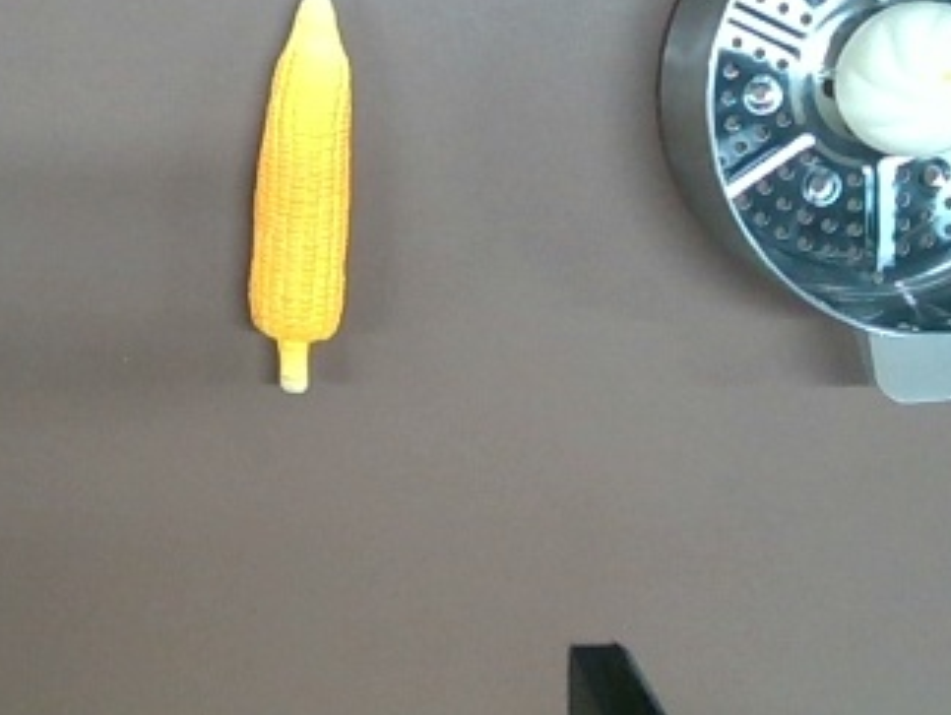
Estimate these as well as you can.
Determine how far the end effector tips are from the corn @ (x=305, y=234). 423 millimeters
